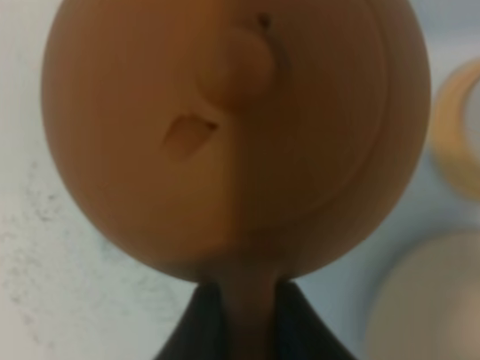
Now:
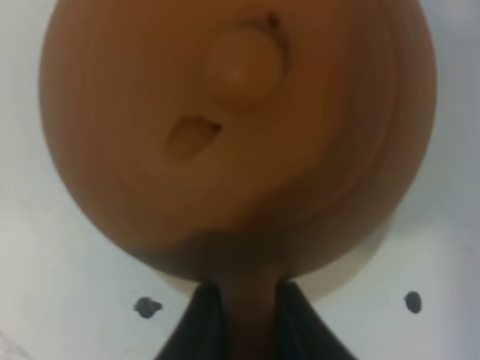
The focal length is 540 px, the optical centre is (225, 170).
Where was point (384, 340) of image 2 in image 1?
out of view
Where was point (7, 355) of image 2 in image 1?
out of view
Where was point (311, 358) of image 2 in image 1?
on the gripper
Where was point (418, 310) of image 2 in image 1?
out of view
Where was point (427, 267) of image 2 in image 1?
out of view
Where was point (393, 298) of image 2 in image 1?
out of view
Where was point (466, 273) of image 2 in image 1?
out of view
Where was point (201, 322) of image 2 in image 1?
on the gripper
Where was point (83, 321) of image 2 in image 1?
out of view
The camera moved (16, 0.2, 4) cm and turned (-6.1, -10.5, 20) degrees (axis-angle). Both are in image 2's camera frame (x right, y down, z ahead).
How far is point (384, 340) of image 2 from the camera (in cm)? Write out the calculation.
In image 1: out of view, so can't triangulate
Estimated depth ≈ 22.6 cm
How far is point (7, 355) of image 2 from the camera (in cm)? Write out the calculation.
In image 1: out of view, so can't triangulate
Estimated depth ≈ 21.2 cm
